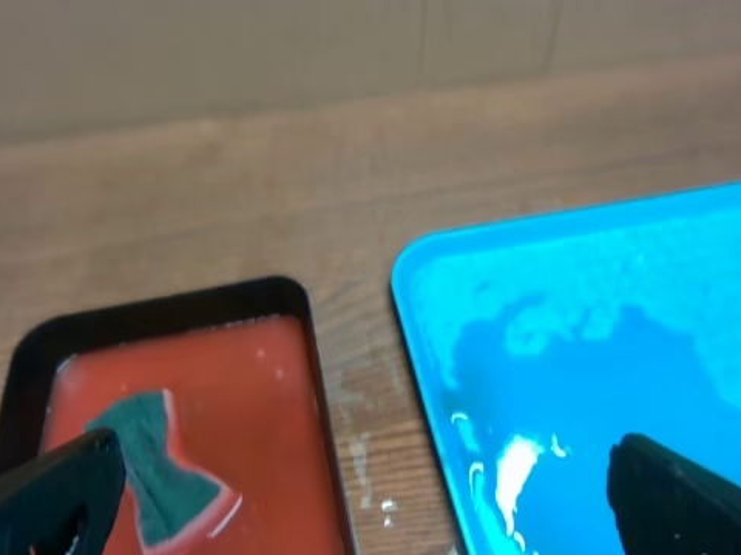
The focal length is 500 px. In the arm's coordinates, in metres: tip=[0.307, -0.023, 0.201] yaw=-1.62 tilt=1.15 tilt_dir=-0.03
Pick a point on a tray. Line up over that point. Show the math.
Tray: pixel (737, 309)
Where the gripper would land: below the picture
Error right in the picture ≈ 0.258 m
Error up in the picture ≈ 0.180 m
Picture right, in the arm's axes = (cos(yaw), sin(yaw)) = (cos(-1.62), sin(-1.62)) = (-0.049, -0.999)
Picture up, in the arm's axes = (-sin(yaw), cos(yaw)) = (0.999, -0.049)
Move = error right * picture right + error up * picture up = 0.258 * (-0.049, -0.999) + 0.180 * (0.999, -0.049) = (0.167, -0.267) m
New position = tip + move = (0.307, -0.023) + (0.167, -0.267) = (0.474, -0.290) m
Length of the move = sqrt(0.167^2 + (-0.267)^2) = 0.315 m
Lined up before the move (within 0.02 m)? 0.315 >= 0.02, so no
